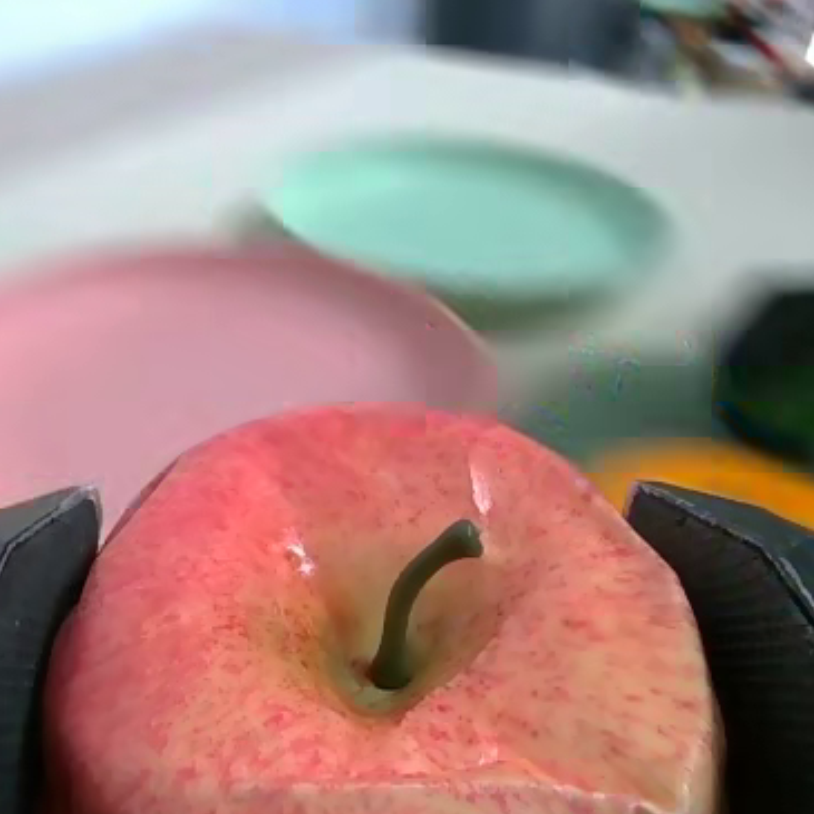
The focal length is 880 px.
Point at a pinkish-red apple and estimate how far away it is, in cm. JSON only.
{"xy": [266, 810], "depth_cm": 5.9}
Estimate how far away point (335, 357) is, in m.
0.327
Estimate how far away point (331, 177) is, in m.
0.478
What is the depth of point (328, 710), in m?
0.067
